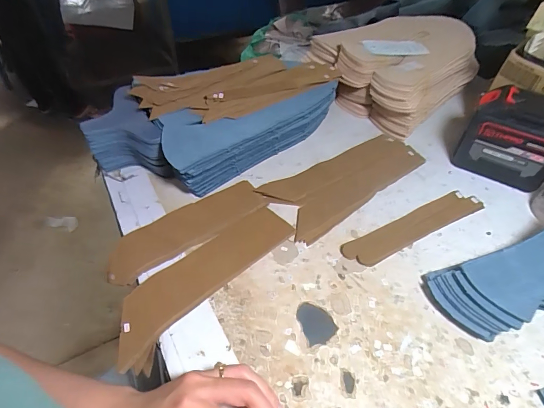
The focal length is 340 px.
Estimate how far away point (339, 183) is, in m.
0.478
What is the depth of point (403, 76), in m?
0.558
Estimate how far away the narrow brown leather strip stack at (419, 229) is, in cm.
42.5
